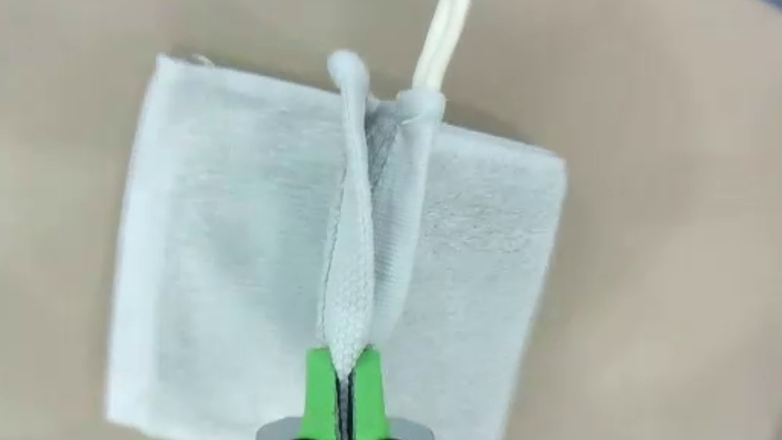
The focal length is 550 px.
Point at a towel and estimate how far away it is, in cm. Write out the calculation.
Location: (240, 162)
Edges: (123, 212), (549, 250)
Size in the image = √((549 - 123)² + (250 - 212)²) = 428 px
Real size ≈ 20.5 cm
Distance = focal length × real size / size in the image = 550 × 20.5 / 428 = 26.3 cm
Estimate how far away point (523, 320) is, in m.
0.265
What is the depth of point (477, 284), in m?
0.260
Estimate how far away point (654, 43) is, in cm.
24.1
